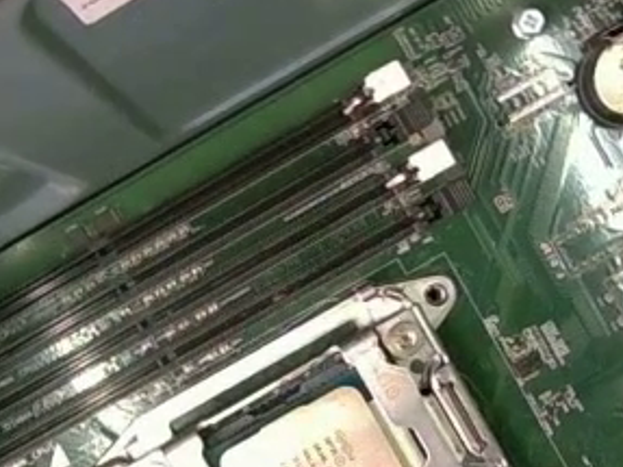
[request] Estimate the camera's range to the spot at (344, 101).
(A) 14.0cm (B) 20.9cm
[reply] (B)
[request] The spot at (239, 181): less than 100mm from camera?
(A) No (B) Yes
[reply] (A)
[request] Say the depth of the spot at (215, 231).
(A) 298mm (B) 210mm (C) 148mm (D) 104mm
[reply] (B)
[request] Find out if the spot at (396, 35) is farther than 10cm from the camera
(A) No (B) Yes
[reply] (B)
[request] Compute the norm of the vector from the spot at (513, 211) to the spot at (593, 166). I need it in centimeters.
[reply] 2.2cm.
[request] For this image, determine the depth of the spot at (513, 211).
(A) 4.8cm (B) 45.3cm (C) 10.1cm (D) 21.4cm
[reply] (D)
